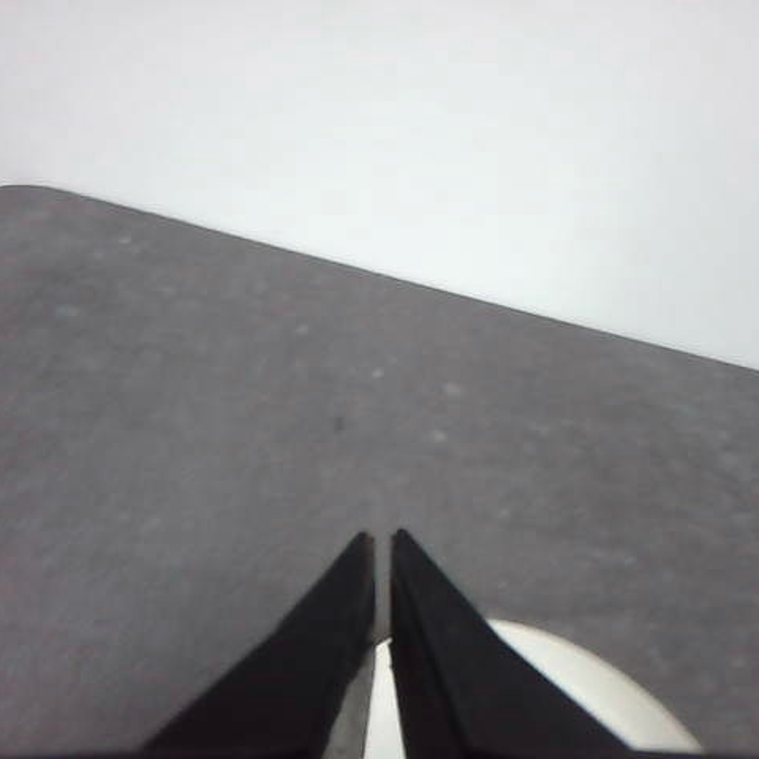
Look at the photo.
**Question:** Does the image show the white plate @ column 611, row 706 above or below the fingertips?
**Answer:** In the image, the white plate @ column 611, row 706 is below the fingertips.

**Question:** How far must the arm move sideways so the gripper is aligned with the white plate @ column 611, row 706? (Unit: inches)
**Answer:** That's 4.2 inches to the right.

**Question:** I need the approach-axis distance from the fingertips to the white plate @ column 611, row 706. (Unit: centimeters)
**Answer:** About 16.4 centimeters.

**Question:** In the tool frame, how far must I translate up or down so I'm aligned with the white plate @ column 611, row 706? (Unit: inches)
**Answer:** The gripper should go 7.7 inches down.

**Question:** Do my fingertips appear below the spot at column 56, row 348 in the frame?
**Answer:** Yes.

